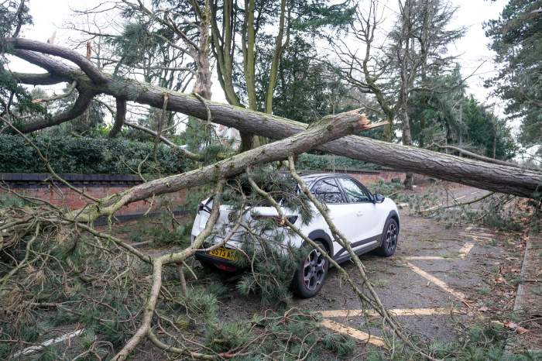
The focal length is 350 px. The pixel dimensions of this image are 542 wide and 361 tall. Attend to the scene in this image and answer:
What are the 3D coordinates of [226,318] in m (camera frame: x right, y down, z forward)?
(-0.46, 1.43, 3.60)

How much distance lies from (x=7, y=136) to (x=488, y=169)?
8466 millimetres

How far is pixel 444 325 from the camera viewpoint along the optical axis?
354 cm

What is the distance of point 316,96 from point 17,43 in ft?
46.0

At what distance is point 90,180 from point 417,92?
64.6 feet

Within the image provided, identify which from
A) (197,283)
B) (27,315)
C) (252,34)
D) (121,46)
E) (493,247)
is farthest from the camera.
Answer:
(252,34)

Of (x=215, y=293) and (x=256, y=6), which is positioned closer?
(x=215, y=293)

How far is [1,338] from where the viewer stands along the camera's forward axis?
241 cm

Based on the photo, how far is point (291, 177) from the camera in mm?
4145

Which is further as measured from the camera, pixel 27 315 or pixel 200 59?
pixel 200 59

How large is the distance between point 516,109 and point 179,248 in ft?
77.7

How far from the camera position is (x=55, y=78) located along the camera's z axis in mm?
5672

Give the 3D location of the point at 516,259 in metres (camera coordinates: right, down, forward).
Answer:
(4.17, 1.35, 5.91)

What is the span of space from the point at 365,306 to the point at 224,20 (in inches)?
504

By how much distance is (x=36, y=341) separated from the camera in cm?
251

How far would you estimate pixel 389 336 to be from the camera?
8.94ft

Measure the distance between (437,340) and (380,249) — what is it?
3.17m

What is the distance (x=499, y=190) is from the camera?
5.02m

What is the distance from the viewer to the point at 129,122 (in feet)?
22.1

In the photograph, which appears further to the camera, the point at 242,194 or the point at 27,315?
the point at 242,194

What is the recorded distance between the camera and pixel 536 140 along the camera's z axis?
18.9m

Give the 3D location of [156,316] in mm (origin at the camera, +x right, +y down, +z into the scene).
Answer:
(-918, 1085, 2783)

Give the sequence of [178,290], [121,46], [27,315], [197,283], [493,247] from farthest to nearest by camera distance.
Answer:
[493,247], [121,46], [197,283], [178,290], [27,315]
